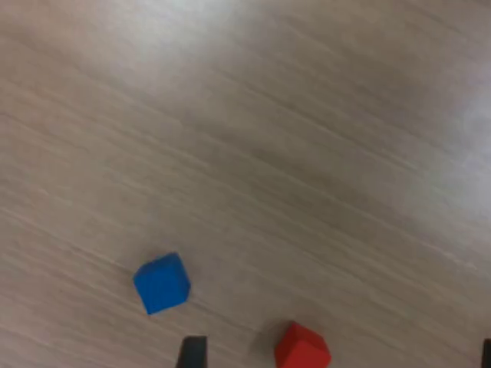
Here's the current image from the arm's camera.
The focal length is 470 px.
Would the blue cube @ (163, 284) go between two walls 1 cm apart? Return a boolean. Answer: false
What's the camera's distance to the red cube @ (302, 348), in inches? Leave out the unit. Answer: 11.5
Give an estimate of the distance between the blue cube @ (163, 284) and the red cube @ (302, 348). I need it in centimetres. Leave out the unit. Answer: 9.5
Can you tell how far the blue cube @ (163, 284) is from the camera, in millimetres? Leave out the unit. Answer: 284
